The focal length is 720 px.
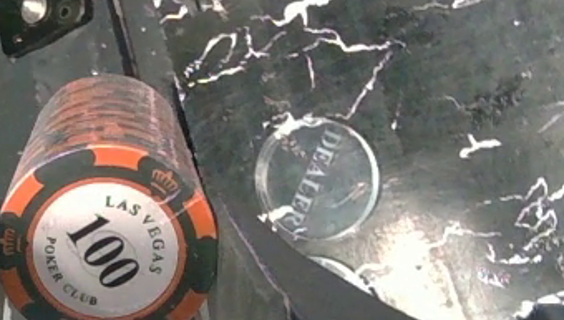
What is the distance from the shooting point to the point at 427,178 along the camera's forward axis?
340mm

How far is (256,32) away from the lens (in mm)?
375

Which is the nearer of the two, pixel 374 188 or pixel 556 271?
pixel 556 271

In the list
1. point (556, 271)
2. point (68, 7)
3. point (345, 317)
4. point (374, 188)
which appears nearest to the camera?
point (345, 317)

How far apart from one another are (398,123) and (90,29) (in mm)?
191

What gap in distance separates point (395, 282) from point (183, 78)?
149 mm

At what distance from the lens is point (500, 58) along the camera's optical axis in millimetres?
331

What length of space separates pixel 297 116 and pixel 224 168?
47 millimetres

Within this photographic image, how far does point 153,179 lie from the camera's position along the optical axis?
4.84 inches

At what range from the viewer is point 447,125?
338 mm

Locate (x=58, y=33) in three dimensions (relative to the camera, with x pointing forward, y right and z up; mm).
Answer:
(424, -137, 78)

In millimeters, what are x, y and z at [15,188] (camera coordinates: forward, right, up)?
(120, -46, -5)

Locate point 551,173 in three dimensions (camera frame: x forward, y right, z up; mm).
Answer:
(322, 106, -4)

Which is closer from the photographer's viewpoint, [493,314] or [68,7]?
[493,314]

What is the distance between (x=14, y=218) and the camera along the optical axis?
12.0 cm

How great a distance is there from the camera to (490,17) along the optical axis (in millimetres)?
334

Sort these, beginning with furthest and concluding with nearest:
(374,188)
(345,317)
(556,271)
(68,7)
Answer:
(68,7)
(374,188)
(556,271)
(345,317)

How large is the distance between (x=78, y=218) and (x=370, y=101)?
243mm

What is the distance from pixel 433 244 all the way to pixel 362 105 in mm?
70

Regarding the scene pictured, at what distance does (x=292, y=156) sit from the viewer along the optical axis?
1.173 feet

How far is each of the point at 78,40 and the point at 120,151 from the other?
1.058ft

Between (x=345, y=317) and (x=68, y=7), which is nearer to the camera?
(x=345, y=317)

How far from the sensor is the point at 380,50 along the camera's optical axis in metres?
0.35
